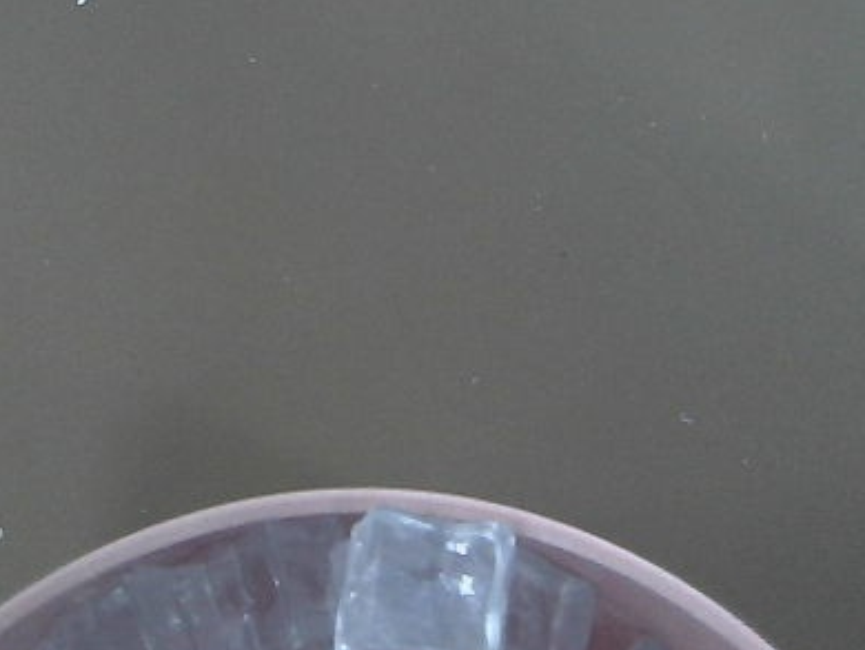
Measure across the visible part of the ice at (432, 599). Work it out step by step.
Actual size ≈ 3.0 cm
Opposite edges: (342, 589), (505, 608)
Apparent size = √((505 − 342)² + (608 − 589)²) = 164 px
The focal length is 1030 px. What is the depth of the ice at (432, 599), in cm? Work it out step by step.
Depth = focal length × actual size ÷ apparent size = 1030 × 3.0 ÷ 164 = 18.8 cm
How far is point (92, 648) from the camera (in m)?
0.192
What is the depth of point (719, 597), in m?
0.255
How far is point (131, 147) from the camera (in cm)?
26.8
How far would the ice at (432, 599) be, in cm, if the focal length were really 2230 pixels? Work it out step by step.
Depth = focal length × actual size ÷ apparent size = 2230 × 3.0 ÷ 164 = 40.8 cm
